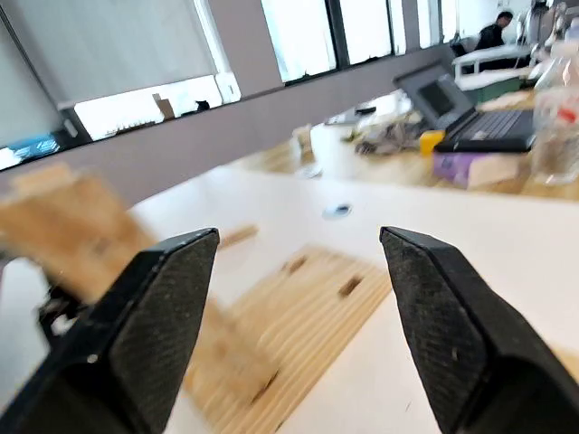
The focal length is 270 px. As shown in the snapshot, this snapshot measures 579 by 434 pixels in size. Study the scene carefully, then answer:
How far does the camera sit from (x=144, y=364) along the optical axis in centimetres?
6.0

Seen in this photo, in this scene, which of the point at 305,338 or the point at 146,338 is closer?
the point at 146,338

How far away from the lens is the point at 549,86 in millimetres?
418

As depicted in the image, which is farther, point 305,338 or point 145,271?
point 305,338

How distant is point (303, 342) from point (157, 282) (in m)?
0.241

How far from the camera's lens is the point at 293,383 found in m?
0.248

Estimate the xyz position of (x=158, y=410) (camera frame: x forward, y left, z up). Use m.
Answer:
(0.065, 0.032, -0.044)

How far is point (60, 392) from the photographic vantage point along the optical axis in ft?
0.154

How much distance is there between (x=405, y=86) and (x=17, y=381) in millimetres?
997

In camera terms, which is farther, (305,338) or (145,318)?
(305,338)

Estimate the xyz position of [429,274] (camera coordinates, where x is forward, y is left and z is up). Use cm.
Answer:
(6.8, -3.3, -1.2)

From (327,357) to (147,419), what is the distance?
0.237 meters

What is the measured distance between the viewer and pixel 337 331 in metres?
0.282

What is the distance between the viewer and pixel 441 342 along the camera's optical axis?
2.50 inches

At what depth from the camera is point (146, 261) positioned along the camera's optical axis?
0.068 metres

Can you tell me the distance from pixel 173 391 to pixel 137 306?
0.029m

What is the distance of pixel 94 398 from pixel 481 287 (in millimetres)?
82

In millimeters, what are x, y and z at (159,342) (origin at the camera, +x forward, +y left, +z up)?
(64, 32, -27)

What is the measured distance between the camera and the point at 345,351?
284 millimetres

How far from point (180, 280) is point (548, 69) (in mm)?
594

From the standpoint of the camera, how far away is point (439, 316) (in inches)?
2.52
